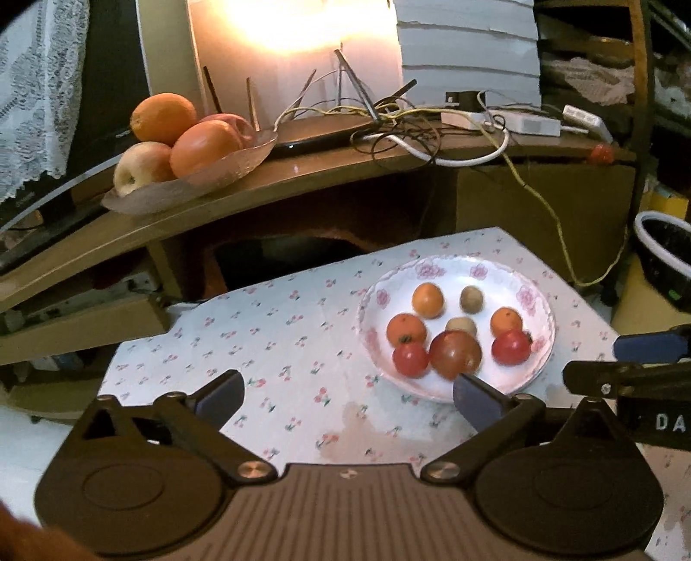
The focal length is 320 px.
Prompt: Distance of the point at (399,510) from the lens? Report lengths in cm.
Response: 4.7 centimetres

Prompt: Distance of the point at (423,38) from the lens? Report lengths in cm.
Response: 51.7 centimetres

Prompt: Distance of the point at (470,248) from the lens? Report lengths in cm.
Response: 39.8 centimetres

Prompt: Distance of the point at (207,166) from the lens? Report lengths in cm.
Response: 28.2 centimetres

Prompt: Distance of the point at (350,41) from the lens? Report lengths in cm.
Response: 54.5 centimetres

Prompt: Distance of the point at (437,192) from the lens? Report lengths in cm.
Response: 45.1 centimetres

